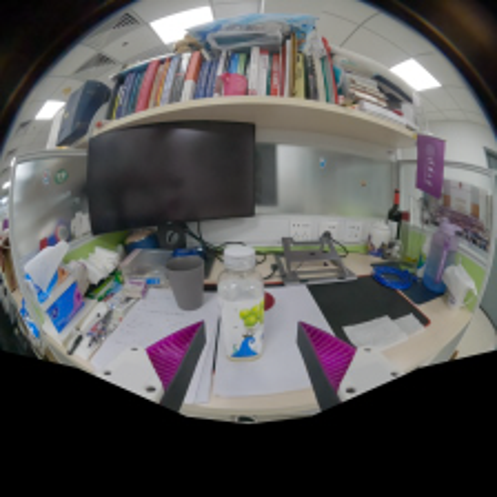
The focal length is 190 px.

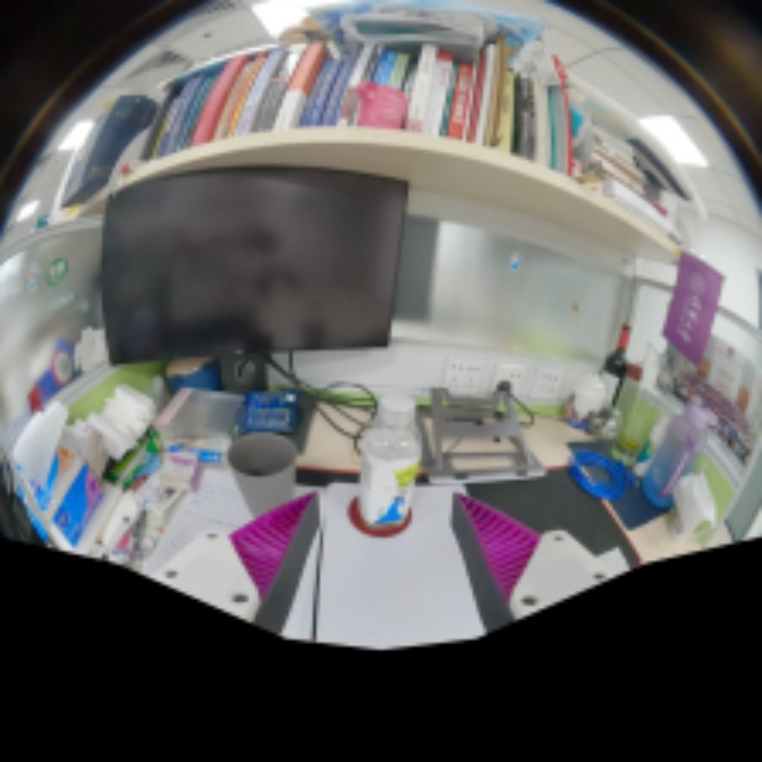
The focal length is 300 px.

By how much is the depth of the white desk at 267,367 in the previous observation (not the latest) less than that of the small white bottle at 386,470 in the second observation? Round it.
5 cm.
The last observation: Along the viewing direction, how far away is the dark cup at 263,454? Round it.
~37 cm.
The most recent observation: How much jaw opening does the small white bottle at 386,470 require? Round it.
~6 cm.
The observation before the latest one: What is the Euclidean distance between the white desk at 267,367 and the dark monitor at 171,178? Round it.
~54 cm.
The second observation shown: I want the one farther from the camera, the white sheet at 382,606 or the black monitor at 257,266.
The black monitor.
